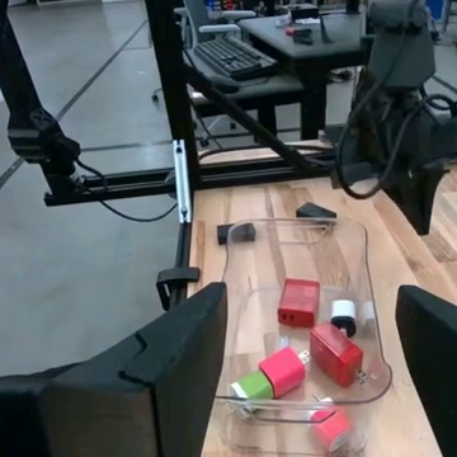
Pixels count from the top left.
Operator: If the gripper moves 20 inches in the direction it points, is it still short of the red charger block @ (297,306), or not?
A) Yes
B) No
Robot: B)
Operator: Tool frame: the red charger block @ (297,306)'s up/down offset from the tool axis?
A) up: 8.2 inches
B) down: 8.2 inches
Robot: B)
